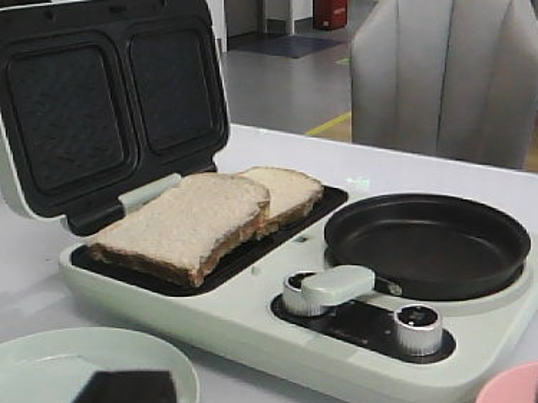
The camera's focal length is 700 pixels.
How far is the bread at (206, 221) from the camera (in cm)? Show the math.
Real span ≈ 13.2 cm
Edge pixels: (132, 269), (263, 186)
Span in pixels = √((263 − 132)² + (269 − 186)²) = 155 px
Depth = focal length × real span ÷ span in pixels = 700 × 13.2 ÷ 155 = 59.6 cm
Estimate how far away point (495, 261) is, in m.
0.569
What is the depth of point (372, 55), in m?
1.768
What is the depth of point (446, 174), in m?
0.924
